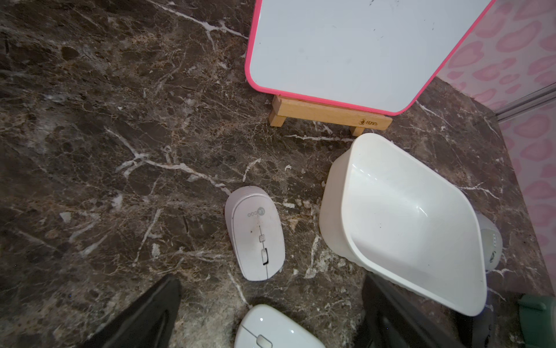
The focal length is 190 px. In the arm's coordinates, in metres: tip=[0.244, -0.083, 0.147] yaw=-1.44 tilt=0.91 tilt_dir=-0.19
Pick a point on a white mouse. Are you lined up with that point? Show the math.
White mouse: pixel (255, 232)
Spot straight below the gripper: (226, 269)
Error right in the picture: about 0.023 m
Error up in the picture: about 0.034 m
Picture right, in the arm's axes = (cos(yaw), sin(yaw)) = (cos(-1.44), sin(-1.44)) = (0.130, -0.991)
Picture up, in the arm's axes = (-sin(yaw), cos(yaw)) = (0.991, 0.130)
Move = error right * picture right + error up * picture up = 0.023 * (0.130, -0.991) + 0.034 * (0.991, 0.130) = (0.037, -0.018) m
Goal = tip + move = (0.244, -0.083) + (0.037, -0.018) = (0.281, -0.101) m
Length of the move = sqrt(0.037^2 + (-0.018)^2) = 0.041 m
Lined up (within 0.02 m)? 0.041 >= 0.02, so no
